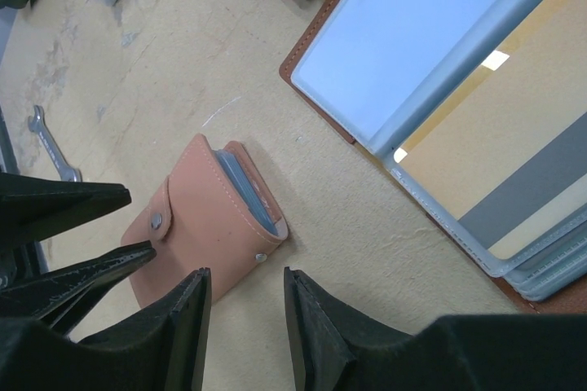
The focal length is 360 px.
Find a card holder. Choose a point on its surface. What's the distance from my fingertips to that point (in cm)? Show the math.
Where the fingertips would meet: pixel (248, 263), depth ≈ 14.8 cm
Card holder: pixel (206, 227), depth ≈ 18.6 cm
Ahead = object depth - fingertip depth = 18.6 - 14.8 = 3.8 cm
Right of the fingertips ≈ -2.2 cm
Down from the fingertips ≈ -1.2 cm
Total distance = √(ahead² + right² + down²) = √(3.8² + (-2.2)² + (-1.2)²) = 4.6 cm
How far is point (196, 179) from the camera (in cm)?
19.1
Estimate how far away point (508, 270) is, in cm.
10.9
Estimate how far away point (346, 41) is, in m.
0.156
